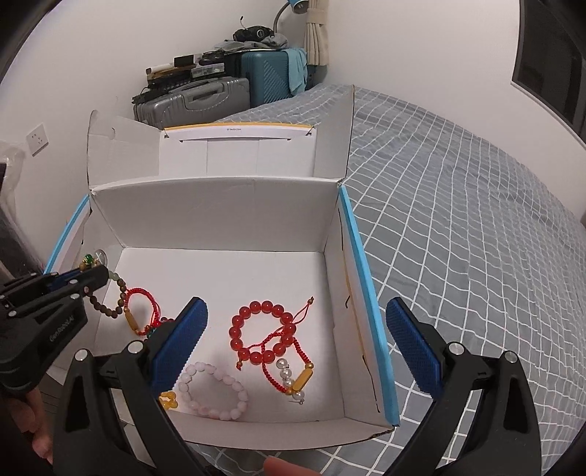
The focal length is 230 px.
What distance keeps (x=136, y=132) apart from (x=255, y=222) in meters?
0.306

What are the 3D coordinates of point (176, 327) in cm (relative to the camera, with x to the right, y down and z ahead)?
(-5.0, 3.6, 7.7)

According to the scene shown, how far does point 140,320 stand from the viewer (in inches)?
8.92

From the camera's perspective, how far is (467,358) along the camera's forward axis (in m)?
0.055

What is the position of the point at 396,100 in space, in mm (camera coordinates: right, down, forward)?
(477, -682, 887)

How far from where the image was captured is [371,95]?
910 millimetres

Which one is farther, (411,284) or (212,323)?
(411,284)

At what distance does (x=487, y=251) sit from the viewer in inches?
14.40

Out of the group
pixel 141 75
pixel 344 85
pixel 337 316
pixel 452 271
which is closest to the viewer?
pixel 337 316

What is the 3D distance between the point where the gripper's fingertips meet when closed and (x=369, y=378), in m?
0.083

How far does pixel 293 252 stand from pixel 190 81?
0.837m

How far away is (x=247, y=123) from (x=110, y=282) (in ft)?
1.294

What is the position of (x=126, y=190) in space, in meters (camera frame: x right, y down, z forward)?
(-0.217, -0.060, 0.217)

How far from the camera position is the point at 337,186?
0.240 metres

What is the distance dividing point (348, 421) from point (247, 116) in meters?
0.852

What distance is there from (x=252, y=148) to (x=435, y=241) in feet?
1.318

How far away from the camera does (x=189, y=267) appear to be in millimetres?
288

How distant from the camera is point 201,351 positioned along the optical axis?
217 mm

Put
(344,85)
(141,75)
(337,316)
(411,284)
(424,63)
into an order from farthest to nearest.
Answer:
(344,85)
(424,63)
(141,75)
(411,284)
(337,316)

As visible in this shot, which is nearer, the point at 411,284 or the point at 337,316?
the point at 337,316

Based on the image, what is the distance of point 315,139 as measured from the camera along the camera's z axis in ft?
1.442

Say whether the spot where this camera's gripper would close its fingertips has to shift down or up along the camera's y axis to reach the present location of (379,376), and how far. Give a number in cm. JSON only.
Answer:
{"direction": "down", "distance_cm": 5.3}

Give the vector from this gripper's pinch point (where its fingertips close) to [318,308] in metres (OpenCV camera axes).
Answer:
(0.022, 0.048, 0.138)

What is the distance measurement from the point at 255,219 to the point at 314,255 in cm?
10.0

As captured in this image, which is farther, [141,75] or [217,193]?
[141,75]

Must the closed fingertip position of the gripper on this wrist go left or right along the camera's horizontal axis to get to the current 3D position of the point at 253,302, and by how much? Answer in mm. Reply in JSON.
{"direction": "left", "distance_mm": 55}

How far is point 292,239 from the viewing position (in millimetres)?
301
